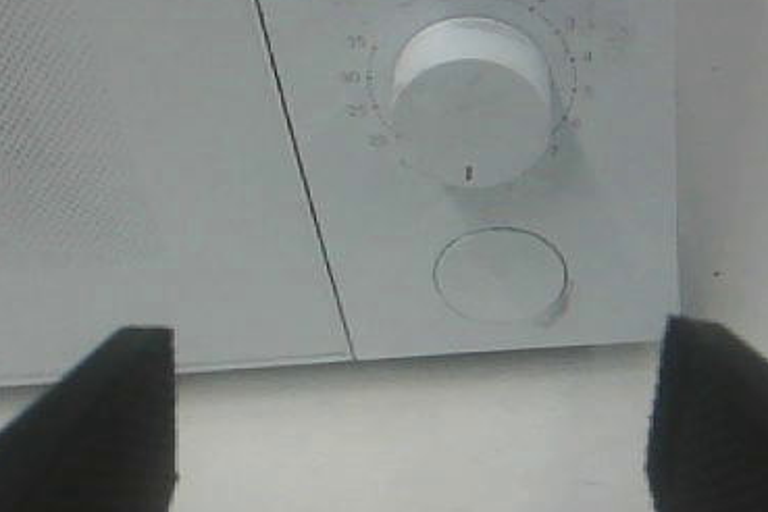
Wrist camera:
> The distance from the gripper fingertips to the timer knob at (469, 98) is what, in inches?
About 4.5 in
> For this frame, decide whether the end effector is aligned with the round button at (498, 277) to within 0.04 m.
Nope
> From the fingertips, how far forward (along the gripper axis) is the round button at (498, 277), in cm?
About 14.7 cm
